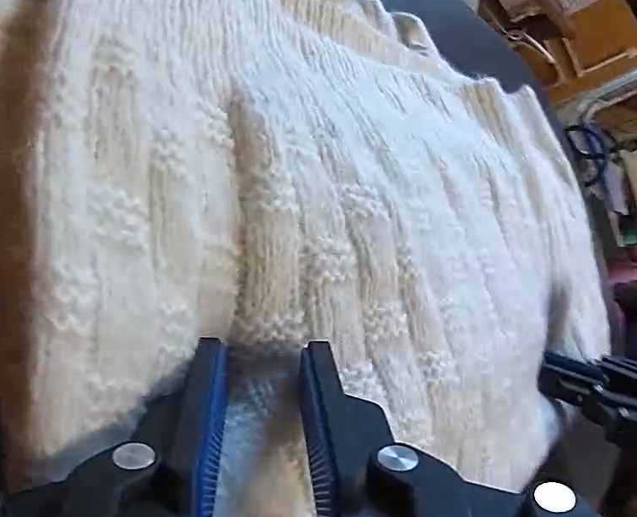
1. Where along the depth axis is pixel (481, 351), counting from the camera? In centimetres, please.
Roughly 20.8 centimetres
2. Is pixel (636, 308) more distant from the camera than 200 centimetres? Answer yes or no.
No
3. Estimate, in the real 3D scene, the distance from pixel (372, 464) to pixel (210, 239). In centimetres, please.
Roughly 6.3 centimetres
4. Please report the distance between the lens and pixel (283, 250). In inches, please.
Roughly 5.1 inches
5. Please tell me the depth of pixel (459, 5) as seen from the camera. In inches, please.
Roughly 17.5 inches
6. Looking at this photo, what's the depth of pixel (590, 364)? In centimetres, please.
Roughly 29.1 centimetres
